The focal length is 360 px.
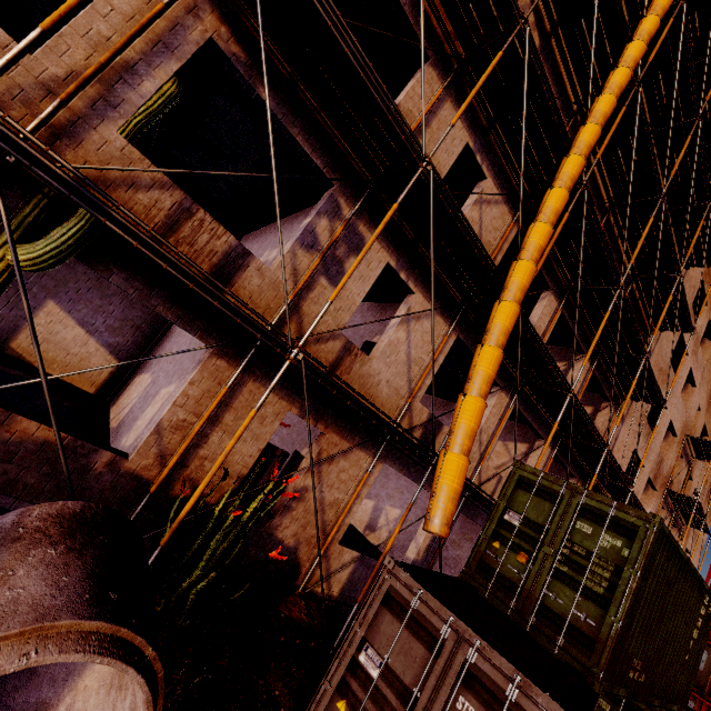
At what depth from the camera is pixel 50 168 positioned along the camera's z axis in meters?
3.50

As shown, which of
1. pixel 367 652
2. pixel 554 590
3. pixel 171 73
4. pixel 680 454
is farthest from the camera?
pixel 680 454

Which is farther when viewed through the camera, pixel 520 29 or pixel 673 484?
pixel 673 484

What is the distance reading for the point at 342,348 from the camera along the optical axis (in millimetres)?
7789

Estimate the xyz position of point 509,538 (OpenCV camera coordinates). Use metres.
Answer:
(2.92, 3.47, 6.75)

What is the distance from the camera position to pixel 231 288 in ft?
20.7

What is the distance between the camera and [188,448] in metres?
6.26

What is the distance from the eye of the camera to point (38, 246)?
454cm

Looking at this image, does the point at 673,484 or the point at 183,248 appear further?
the point at 673,484

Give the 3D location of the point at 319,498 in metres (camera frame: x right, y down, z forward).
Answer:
(-0.81, 3.21, 8.00)

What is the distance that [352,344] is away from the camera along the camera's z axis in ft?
26.0

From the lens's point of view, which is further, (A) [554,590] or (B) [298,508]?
(B) [298,508]

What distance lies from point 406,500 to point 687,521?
992 inches

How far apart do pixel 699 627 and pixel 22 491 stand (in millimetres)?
13127

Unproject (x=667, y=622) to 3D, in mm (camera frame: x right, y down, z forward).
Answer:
(5595, 4797, 6383)

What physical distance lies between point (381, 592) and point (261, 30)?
24.0ft

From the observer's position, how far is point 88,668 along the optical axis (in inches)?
95.3

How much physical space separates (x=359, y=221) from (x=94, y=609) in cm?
726

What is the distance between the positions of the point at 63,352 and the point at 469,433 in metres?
12.6

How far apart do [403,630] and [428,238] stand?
7.04 meters

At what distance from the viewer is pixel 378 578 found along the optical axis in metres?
4.85

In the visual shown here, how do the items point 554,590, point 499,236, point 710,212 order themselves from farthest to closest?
point 710,212
point 499,236
point 554,590

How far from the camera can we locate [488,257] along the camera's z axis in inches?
293
